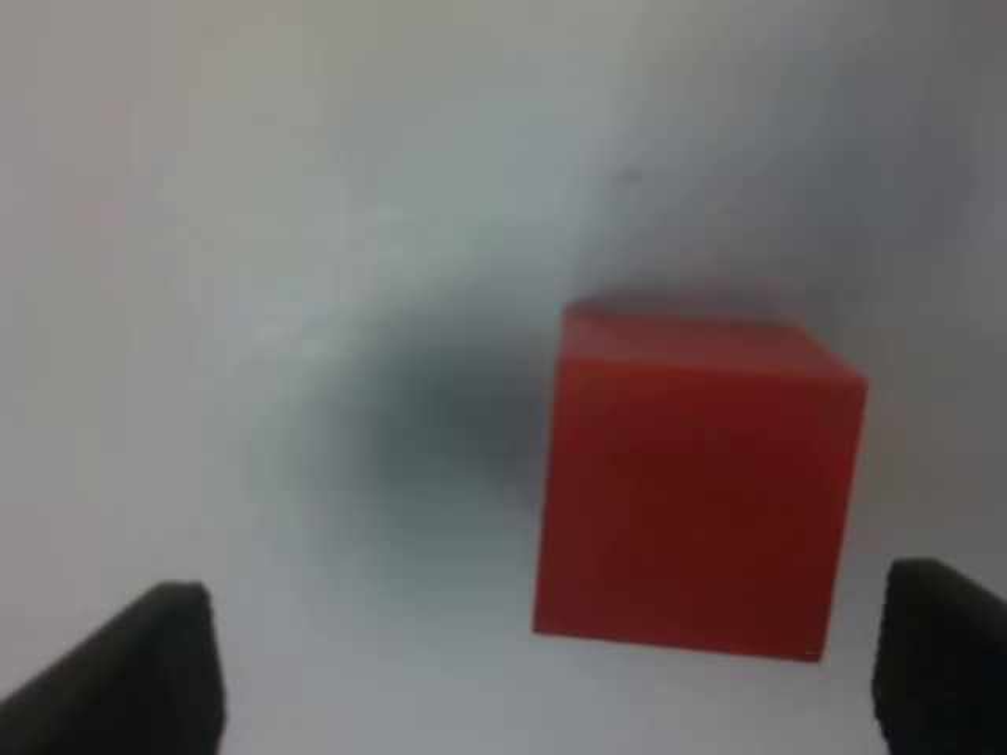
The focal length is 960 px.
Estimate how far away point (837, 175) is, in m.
0.153
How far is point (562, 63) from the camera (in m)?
0.151
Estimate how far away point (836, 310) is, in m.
0.157
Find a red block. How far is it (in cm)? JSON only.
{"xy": [704, 436], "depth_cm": 12.5}
